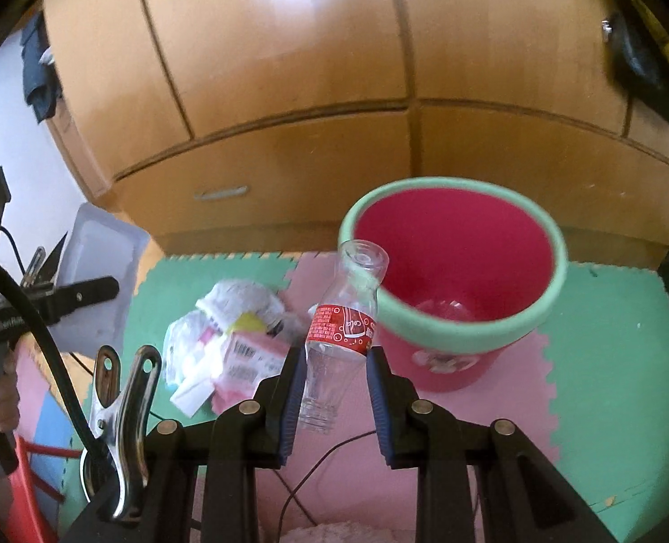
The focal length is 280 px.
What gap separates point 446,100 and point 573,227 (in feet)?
1.232

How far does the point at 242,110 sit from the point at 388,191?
0.948 feet

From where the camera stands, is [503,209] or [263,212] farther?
[263,212]

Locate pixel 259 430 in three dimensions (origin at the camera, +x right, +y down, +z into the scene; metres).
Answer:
(-0.023, 0.048, 0.072)

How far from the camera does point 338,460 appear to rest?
35.4cm

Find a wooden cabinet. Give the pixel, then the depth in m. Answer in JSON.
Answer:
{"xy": [293, 131], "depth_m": 0.420}

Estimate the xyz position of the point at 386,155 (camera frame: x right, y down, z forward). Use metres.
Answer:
(0.084, -0.190, 0.419)

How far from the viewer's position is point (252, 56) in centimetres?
32.0

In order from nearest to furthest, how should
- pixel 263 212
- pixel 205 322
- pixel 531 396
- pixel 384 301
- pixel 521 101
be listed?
pixel 384 301 < pixel 521 101 < pixel 531 396 < pixel 205 322 < pixel 263 212

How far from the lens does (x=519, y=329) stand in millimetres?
191

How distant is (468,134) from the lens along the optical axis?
359mm

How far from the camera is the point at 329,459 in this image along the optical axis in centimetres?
35.7

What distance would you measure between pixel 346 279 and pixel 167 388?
572mm

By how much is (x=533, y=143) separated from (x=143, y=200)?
89.3 centimetres

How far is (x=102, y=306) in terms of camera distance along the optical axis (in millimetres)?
159

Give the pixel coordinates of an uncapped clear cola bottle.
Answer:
(342, 328)

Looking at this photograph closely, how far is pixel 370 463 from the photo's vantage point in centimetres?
34.2

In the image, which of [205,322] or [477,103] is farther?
[205,322]

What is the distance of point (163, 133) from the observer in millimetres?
450
